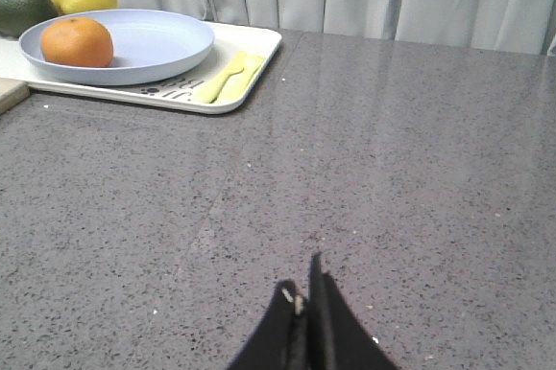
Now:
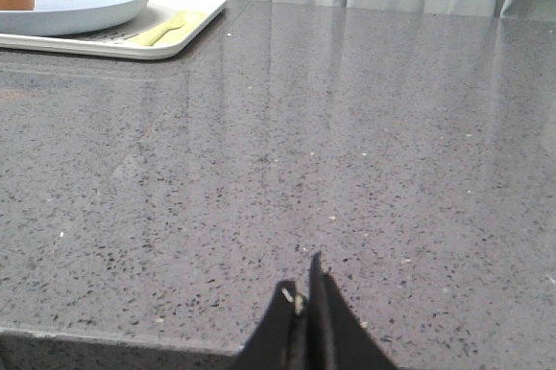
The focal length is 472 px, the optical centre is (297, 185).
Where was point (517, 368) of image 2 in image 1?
out of view
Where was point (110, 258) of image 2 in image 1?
[193, 338]
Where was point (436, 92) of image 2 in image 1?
[472, 158]
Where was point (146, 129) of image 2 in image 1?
[214, 199]
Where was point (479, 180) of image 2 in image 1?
[502, 270]
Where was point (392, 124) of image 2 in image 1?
[428, 198]
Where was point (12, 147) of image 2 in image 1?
[107, 216]
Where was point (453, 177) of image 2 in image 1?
[478, 265]
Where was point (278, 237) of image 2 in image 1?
hidden
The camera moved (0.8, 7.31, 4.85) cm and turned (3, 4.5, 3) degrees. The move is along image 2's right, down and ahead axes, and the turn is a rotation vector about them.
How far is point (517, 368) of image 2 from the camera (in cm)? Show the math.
In image 1: out of view, so can't triangulate
Depth ~ 17.7 cm
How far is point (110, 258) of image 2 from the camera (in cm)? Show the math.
In image 1: (193, 338)
Lens distortion: small
Corrected for the turn = (193, 338) rotated by (-3, -4.5, -3) degrees = (160, 376)
Parallax in y = 376 - 258 = 118 px
Pixels from centre = 376 - 185 = 191 px
Depth = (focal length * move down - pixels from centre * move ahead) / parallax = (472 * 7.31 - 191 * 4.85) / 118 = (3450.32 - 926.35) / 118 = 2523.97 / 118 = 21.4 cm
